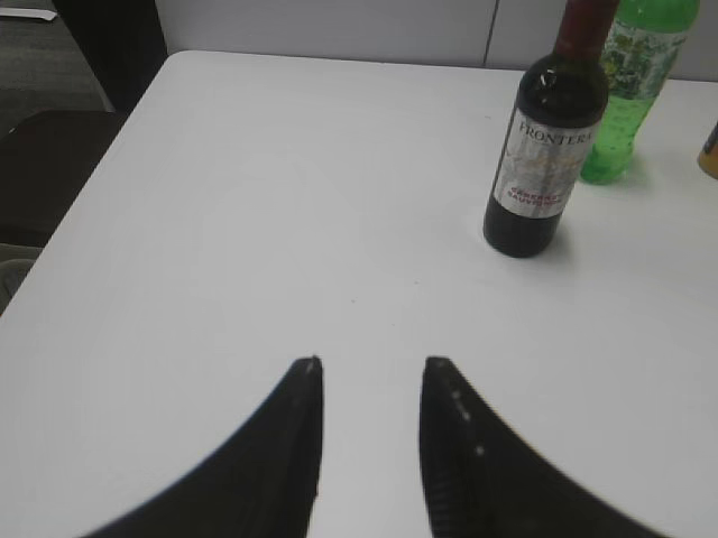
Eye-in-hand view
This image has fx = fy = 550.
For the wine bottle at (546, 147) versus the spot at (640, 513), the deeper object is the wine bottle at (546, 147).
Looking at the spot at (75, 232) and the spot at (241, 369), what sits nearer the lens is the spot at (241, 369).
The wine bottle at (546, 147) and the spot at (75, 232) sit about 0.387 m from each other.
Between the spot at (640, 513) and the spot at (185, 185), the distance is 0.439 m.
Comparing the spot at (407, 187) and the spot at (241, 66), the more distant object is the spot at (241, 66).
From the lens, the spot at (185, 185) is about 0.520 m away.
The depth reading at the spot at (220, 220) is 0.488 m.
